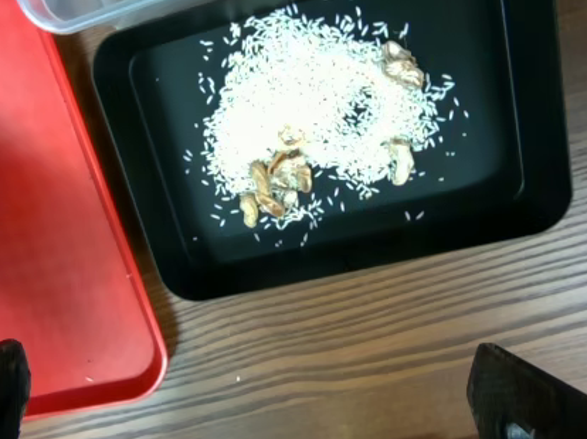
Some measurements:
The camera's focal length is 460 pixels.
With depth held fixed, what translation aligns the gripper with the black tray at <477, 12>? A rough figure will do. 14 cm right, 6 cm up.
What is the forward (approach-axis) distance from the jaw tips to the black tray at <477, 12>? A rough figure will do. 24 cm.
